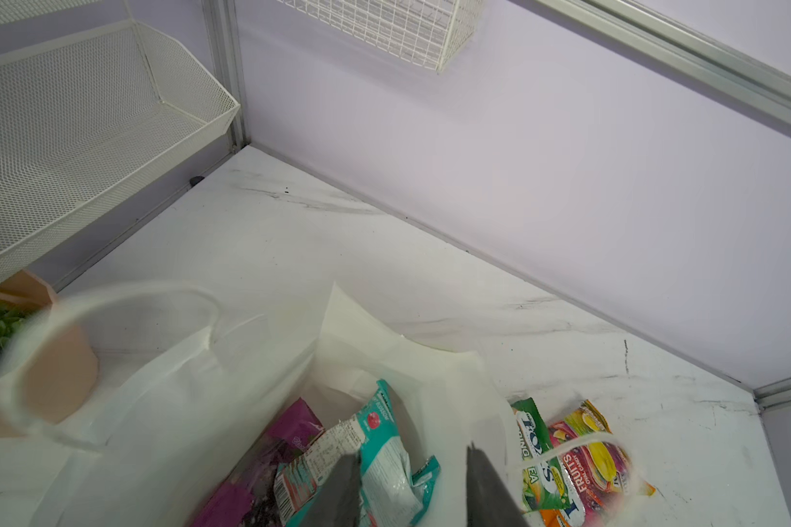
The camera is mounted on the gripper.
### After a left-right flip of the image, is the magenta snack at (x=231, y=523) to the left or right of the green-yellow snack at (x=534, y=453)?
right

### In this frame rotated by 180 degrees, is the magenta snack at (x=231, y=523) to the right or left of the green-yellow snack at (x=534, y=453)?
right

